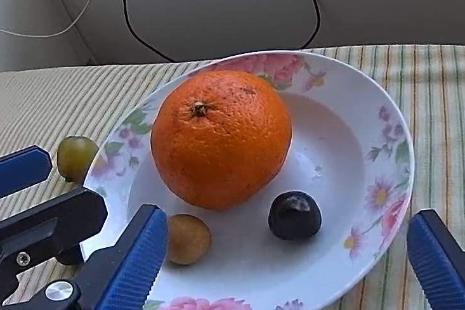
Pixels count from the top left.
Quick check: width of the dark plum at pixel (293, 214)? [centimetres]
Roughly 2.4 centimetres
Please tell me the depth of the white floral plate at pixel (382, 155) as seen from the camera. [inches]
Roughly 7.2 inches
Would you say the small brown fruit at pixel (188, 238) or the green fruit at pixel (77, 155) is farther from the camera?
The green fruit
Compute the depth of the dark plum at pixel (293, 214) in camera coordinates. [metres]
Roughly 0.171 metres
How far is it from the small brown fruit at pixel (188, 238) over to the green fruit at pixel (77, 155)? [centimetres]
Roughly 11.9 centimetres
